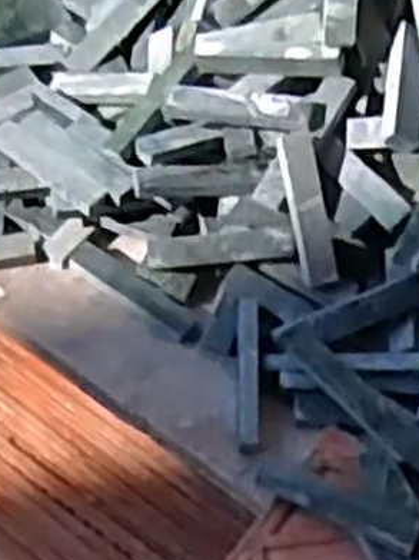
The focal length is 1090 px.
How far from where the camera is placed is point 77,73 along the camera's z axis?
0.52 meters

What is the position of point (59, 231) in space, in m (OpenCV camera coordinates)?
(-0.067, -0.022, 0.481)

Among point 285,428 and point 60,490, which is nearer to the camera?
point 285,428

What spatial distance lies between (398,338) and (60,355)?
0.14 m

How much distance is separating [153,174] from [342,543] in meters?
0.17

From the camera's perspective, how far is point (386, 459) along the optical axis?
42.7 centimetres

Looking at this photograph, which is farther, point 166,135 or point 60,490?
point 60,490

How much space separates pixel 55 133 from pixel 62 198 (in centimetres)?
3.2

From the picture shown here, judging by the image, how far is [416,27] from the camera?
45.5 cm

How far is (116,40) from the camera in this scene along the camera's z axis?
0.52 m

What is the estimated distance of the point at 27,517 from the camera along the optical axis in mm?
593

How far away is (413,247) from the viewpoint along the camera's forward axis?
17.34 inches

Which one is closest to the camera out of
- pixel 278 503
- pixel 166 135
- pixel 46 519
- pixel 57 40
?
pixel 278 503

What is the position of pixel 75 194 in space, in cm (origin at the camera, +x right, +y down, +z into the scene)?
(-5.8, -3.7, 46.9)

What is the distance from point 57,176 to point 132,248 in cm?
4.7

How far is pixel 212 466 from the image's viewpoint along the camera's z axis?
43.7cm

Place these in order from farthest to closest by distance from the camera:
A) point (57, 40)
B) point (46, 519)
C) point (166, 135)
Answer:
1. point (46, 519)
2. point (57, 40)
3. point (166, 135)

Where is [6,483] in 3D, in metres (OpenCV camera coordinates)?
(-0.115, 0.115, 0.604)

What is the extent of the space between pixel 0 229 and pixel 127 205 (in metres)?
0.06

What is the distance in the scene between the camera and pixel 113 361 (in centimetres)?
45.8

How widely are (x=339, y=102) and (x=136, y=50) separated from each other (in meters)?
0.11

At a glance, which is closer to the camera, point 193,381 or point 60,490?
point 193,381

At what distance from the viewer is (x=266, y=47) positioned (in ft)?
1.51
